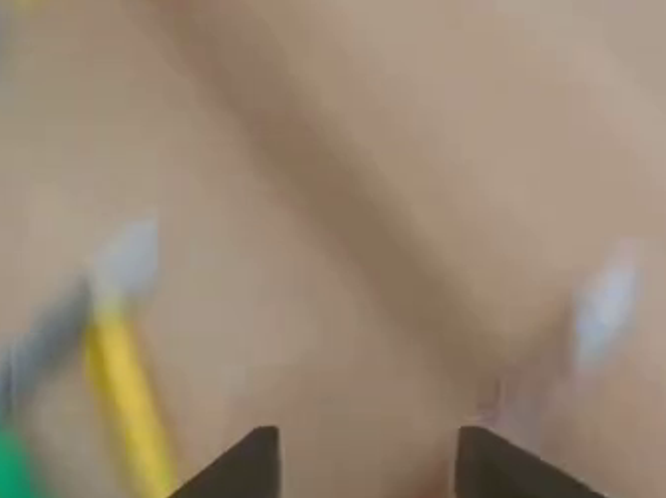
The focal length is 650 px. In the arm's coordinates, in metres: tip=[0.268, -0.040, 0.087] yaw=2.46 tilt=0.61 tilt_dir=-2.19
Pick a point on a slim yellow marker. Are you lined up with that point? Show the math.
Slim yellow marker: at (124, 271)
Where the gripper would land if lowered vertically: (357, 482)
Error right in the image ≈ -0.081 m
Error up in the image ≈ 0.072 m
Image right, in the arm's axes = (cos(yaw), sin(yaw)) = (cos(2.46), sin(2.46)) = (-0.777, 0.630)
Image up, in the arm's axes = (-sin(yaw), cos(yaw)) = (-0.630, -0.777)
Move = error right · image right + error up · image up = -0.081 · (-0.777, 0.630) + 0.072 · (-0.630, -0.777) = (0.018, -0.107) m
New position = tip + move = (0.268, -0.040) + (0.018, -0.107) = (0.286, -0.147) m
Length of the move = √(0.018² + (-0.107)²) = 0.109 m
Lined up (within 0.02 m)? 0.109 ≥ 0.02, so no
